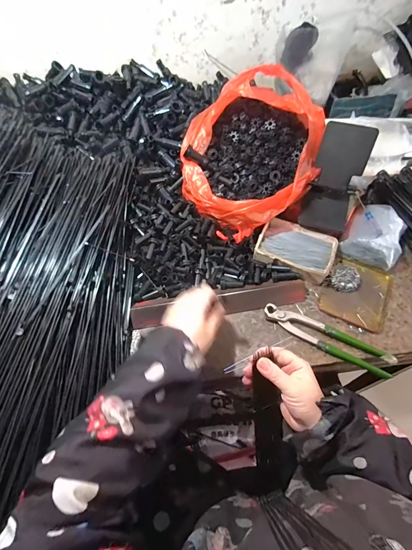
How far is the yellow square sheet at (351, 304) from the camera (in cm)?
50.7
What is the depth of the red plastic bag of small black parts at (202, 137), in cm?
51.9
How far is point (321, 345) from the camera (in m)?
0.46
